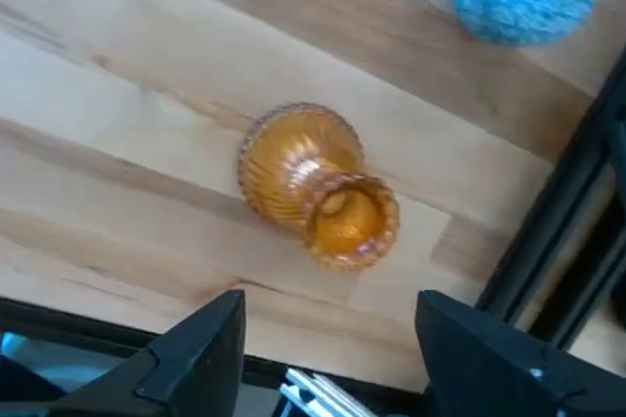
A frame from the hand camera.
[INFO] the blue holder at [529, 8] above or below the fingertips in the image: Above
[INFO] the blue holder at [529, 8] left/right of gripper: Right
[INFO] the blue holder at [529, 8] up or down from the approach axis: Up
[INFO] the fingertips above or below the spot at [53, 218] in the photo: Below
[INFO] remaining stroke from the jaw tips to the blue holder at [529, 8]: 12.3 centimetres
